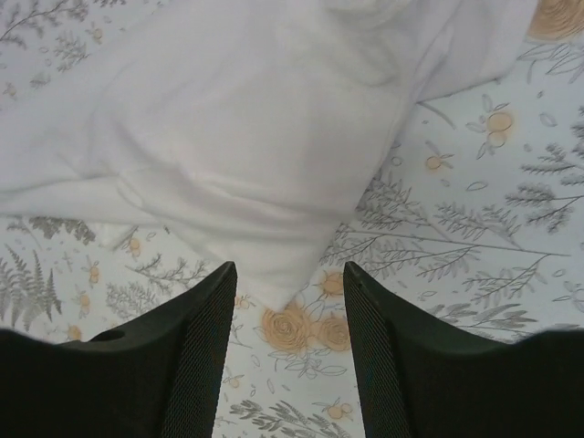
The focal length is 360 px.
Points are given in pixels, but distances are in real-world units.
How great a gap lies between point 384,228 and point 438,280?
0.049 metres

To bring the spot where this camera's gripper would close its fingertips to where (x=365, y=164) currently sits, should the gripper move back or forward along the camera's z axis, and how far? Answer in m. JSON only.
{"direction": "forward", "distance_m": 0.088}

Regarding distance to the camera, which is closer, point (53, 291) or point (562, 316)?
point (562, 316)

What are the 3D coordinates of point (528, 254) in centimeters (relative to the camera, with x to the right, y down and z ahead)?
(14.3, 1.9, 21.4)

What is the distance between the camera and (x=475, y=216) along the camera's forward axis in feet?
0.723

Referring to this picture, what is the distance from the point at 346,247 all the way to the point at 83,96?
257mm

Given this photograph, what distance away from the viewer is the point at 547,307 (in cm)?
21.6

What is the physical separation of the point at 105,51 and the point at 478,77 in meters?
0.280

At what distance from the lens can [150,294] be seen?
321 millimetres

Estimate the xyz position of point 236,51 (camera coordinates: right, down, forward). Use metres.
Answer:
(-0.039, -0.121, 0.251)

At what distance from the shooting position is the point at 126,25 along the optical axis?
28.0 centimetres

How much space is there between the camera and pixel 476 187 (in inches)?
8.55

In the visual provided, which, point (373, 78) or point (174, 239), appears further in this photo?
point (174, 239)

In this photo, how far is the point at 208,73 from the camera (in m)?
0.261

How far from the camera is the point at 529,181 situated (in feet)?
0.679

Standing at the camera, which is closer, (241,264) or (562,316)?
(562,316)

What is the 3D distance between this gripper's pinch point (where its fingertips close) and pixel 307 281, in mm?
121

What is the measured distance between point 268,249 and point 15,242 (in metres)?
0.290

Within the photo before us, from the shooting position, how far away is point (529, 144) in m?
0.204

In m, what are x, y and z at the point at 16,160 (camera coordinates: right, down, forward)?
(-0.269, -0.062, 0.346)

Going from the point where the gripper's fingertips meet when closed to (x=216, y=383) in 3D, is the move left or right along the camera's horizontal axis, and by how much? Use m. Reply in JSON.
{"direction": "left", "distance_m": 0.022}

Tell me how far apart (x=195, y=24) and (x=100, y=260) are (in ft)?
0.733

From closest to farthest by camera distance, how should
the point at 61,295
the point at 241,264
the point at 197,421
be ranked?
the point at 197,421 → the point at 241,264 → the point at 61,295

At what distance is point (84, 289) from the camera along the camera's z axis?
0.349 m

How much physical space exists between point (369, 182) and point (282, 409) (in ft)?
0.652

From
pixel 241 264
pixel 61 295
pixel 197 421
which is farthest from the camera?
pixel 61 295

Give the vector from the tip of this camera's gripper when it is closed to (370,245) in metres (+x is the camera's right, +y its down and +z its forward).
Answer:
(0.055, -0.004, 0.097)
